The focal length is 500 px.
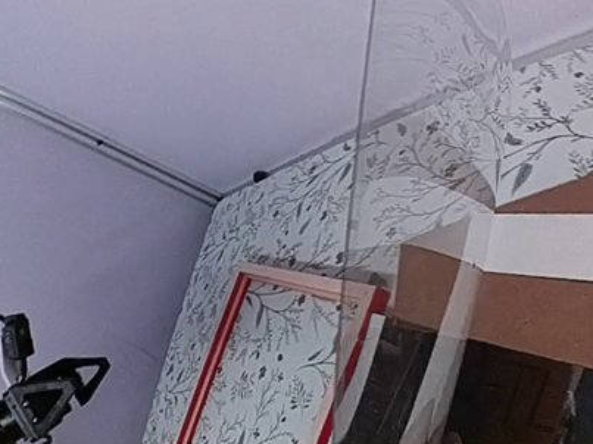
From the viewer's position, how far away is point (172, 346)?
92.1 cm

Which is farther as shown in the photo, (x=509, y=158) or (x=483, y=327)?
(x=509, y=158)

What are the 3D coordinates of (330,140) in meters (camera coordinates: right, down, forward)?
(0.050, -0.122, 0.744)

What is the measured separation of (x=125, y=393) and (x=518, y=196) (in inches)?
32.25

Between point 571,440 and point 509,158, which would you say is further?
point 509,158

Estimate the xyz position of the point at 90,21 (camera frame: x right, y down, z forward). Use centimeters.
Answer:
(-28.3, -27.8, 61.6)

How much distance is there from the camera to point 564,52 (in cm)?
40.4

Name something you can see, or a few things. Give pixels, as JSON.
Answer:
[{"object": "clear pane", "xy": [421, 210]}]

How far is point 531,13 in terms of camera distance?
16.10 inches

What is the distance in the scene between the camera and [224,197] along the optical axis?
1093 millimetres

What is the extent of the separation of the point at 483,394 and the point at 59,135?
0.920 m

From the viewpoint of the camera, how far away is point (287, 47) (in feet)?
1.890

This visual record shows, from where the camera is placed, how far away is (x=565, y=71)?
392mm

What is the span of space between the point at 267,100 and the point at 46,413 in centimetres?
49.9

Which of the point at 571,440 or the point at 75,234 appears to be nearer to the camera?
the point at 571,440

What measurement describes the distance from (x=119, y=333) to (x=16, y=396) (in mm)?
467

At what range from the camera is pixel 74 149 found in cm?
95.3

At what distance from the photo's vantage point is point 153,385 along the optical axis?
950 mm
